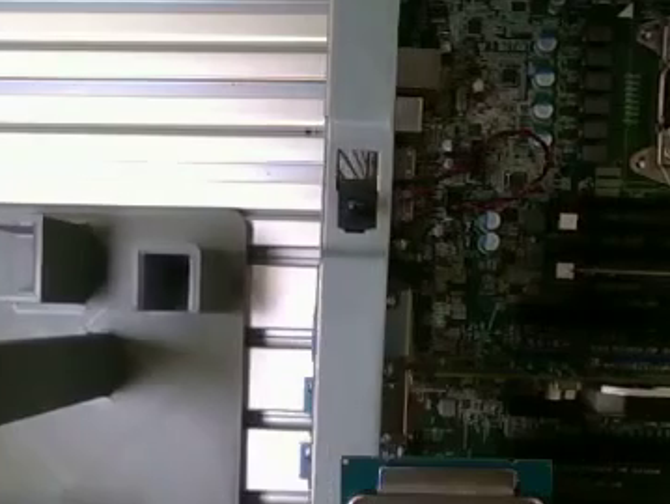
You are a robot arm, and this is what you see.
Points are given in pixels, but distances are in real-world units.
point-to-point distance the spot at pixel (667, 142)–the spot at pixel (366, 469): 23.1cm
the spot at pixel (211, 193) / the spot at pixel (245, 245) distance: 3.1cm
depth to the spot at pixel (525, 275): 32.3cm
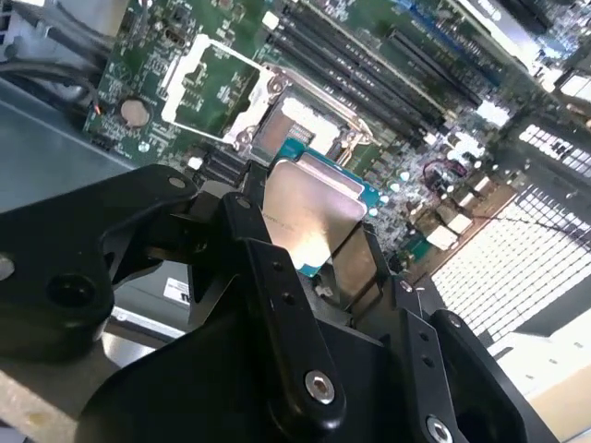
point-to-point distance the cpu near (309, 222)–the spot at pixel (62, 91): 25.0cm
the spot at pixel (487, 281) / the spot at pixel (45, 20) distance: 37.2cm
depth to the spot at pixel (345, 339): 8.6cm
